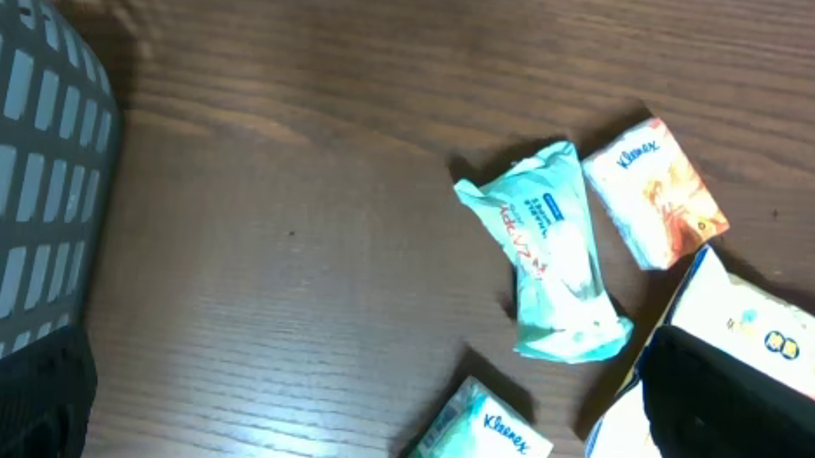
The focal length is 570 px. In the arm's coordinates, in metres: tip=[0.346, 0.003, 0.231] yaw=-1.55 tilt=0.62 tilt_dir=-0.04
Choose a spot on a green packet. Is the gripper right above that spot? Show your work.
Green packet: at (528, 204)
Spot straight below the gripper: (343, 285)
Gap right in the image ≈ 0.099 m
Gap up in the image ≈ 0.046 m
Image right, in the arm's axes = (cos(yaw), sin(yaw)) = (cos(-1.55), sin(-1.55)) = (0.021, -1.000)
Image up, in the arm's axes = (-sin(yaw), cos(yaw)) = (1.000, 0.021)
Move = gap right × image right + gap up × image up = 0.099 × (0.021, -1.000) + 0.046 × (1.000, 0.021) = (0.048, -0.098) m
Goal = tip + move = (0.346, 0.003) + (0.048, -0.098) = (0.394, -0.095) m
Distance to move = √(0.048² + (-0.098)²) = 0.109 m
Lined up (within 0.02 m)? 0.109 ≥ 0.02, so no
